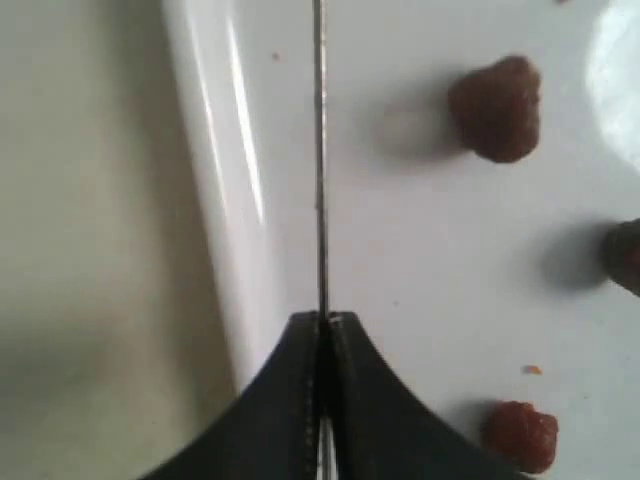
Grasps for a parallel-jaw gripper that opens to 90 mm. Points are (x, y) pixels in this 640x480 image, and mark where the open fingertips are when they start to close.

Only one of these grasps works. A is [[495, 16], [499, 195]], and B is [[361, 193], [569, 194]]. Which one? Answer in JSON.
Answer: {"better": "A", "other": "misses"}

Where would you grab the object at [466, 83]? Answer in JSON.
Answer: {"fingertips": [[411, 111], [542, 109]]}

